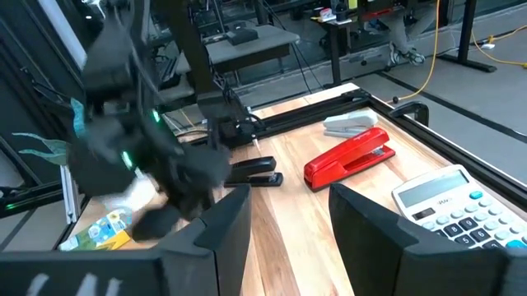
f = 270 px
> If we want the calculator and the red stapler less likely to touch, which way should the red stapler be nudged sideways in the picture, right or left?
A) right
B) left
B) left
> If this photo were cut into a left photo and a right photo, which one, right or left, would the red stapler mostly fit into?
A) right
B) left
A) right
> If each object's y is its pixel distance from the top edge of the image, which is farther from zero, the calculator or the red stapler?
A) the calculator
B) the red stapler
A) the calculator
